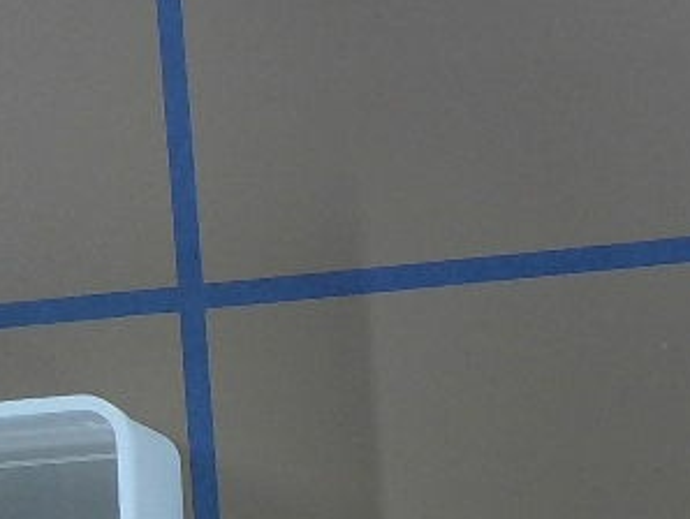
1. Estimate the camera's range to point (84, 385).
Point (84, 385) sits about 42.4 centimeters away.
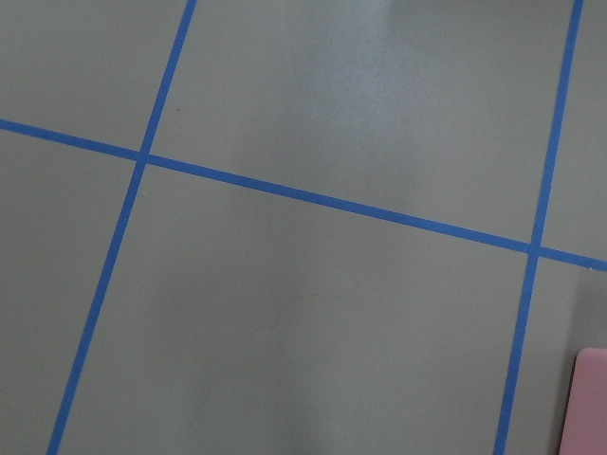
2. Estimate the camera's range to point (488, 93).
Point (488, 93) sits about 44.8 centimeters away.
